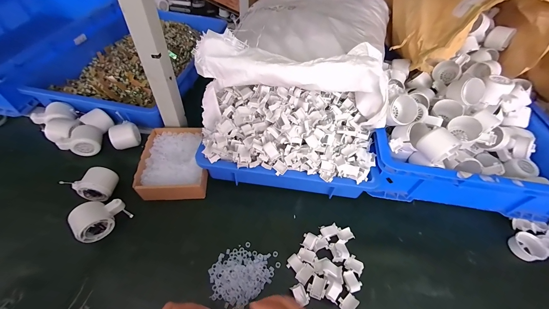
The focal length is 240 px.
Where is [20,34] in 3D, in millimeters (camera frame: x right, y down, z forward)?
(-914, -431, 845)

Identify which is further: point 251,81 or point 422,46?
point 422,46

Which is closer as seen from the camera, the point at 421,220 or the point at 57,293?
the point at 57,293

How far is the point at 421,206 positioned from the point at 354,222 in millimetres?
165

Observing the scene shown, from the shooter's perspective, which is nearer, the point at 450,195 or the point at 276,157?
the point at 276,157

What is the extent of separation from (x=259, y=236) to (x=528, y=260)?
0.539 m

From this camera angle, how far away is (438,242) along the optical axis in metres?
0.488

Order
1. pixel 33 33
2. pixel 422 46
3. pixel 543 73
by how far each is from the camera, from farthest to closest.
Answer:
pixel 33 33 → pixel 543 73 → pixel 422 46

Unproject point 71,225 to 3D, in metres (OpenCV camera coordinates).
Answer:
(-0.340, 0.119, 0.395)

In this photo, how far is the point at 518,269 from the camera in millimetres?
465

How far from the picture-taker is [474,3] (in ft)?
1.711

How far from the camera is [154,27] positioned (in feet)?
1.343

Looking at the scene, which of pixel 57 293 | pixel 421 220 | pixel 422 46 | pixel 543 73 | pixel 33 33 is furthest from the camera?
pixel 33 33

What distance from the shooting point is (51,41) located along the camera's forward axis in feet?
2.133

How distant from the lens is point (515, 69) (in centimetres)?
64.3

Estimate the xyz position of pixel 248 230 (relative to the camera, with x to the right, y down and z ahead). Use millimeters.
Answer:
(-53, 153, 476)

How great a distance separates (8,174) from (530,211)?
3.670 feet

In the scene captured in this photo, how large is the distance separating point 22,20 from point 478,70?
4.891 feet

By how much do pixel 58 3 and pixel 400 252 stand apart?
4.329ft

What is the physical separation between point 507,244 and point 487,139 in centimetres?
22.8

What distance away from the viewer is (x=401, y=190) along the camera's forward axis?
1.738ft

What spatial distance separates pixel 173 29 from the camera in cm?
84.9

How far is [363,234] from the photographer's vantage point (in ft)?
1.583
